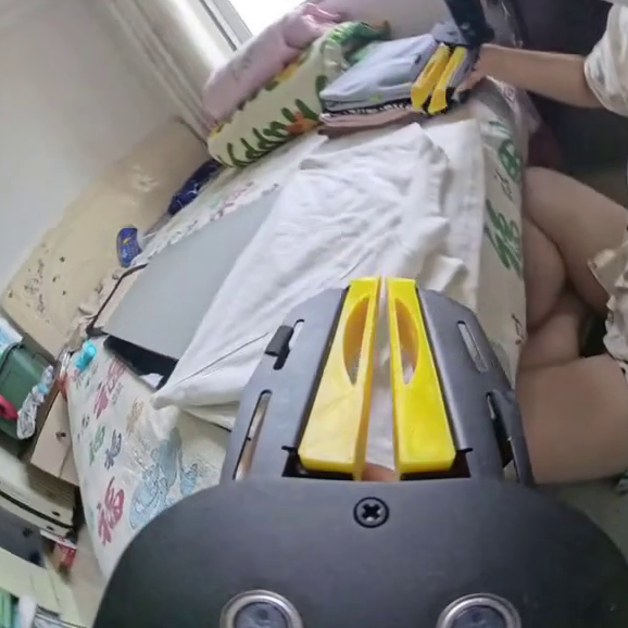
Which is further into the scene, the point at x=293, y=50 or the point at x=495, y=233?
(A) the point at x=495, y=233 (B) the point at x=293, y=50
B
Roughly how far is the point at x=143, y=242 from the point at x=293, y=50 in the actual scene?
(A) 723 cm (B) 258 cm (C) 432 cm
B
How far is the point at x=580, y=122 from where the picture was taken?
(A) 46 cm (B) 93 cm (C) 23 cm
B
Now determine: the point at x=190, y=110 or the point at x=226, y=202, which is farther from the camera?
(A) the point at x=190, y=110 (B) the point at x=226, y=202
A
From where this photo was taken, how far away is the point at x=152, y=509?
(A) 36 cm (B) 24 cm (C) 54 cm (D) 16 cm
C
